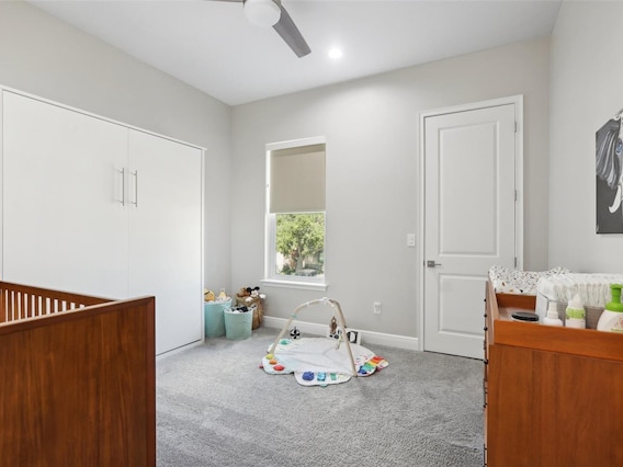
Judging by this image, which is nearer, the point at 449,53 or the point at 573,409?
the point at 573,409

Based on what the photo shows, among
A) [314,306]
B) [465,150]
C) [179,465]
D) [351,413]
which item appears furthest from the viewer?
[314,306]

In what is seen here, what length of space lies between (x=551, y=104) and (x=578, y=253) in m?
1.35

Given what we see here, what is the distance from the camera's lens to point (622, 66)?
1.20 meters

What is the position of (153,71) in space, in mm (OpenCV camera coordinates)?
(-1495, -1532, 3139)

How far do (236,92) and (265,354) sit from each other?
109 inches

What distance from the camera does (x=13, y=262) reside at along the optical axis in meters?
1.93

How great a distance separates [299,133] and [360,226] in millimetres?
1225

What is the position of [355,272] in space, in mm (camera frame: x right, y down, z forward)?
(449, 390, 3253)

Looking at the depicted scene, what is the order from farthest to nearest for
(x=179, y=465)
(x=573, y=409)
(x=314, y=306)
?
(x=314, y=306) → (x=179, y=465) → (x=573, y=409)

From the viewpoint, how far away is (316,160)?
348cm

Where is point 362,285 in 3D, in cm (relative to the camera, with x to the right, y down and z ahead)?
(51, 52, 322)

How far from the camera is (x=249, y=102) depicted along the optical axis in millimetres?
3883

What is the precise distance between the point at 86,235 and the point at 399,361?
8.36 feet

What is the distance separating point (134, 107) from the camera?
9.81 feet

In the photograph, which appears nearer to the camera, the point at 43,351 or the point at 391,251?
the point at 43,351

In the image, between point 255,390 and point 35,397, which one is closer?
point 35,397

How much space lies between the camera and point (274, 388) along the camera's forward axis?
226 centimetres

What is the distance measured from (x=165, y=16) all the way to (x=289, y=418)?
2846 mm

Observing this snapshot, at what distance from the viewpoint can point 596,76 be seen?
1.49 meters

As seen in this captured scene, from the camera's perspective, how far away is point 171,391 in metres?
2.24

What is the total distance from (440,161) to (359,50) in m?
1.18

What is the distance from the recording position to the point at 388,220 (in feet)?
10.1
